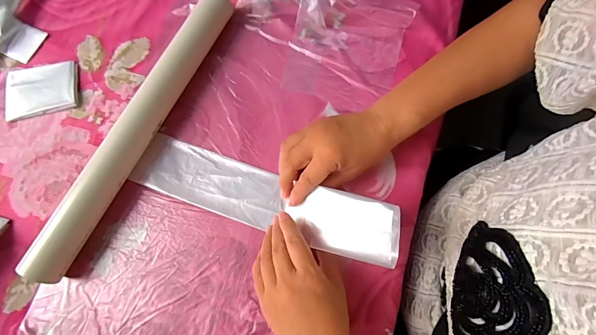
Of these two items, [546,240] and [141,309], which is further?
[141,309]

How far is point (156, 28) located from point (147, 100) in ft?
0.397

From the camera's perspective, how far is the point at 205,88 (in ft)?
1.244

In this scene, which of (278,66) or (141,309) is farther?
(278,66)

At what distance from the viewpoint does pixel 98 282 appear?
327 mm

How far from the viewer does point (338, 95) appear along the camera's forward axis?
14.71 inches

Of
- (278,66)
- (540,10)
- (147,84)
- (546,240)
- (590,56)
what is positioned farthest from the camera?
(278,66)

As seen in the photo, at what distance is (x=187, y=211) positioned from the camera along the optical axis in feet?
1.123

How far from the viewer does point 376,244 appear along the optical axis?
0.266 metres

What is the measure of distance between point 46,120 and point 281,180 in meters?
0.298

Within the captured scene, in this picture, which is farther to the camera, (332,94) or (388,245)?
(332,94)

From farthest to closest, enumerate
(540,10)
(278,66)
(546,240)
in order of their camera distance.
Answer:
(278,66)
(540,10)
(546,240)

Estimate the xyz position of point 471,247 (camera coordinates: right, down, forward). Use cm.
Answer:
(14.4, 6.6, 25.9)

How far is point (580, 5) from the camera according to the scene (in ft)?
0.820

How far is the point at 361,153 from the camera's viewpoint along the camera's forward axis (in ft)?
0.985

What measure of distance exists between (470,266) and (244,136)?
260 millimetres

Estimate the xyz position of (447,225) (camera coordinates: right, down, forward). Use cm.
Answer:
(16.6, 6.5, 34.7)

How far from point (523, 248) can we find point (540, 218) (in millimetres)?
23

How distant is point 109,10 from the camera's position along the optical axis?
407 millimetres

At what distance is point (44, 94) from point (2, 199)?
0.129 meters

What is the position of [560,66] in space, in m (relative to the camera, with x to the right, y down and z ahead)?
(0.222, -0.086, 0.264)

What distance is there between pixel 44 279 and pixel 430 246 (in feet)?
1.299

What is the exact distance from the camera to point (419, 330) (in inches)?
13.13
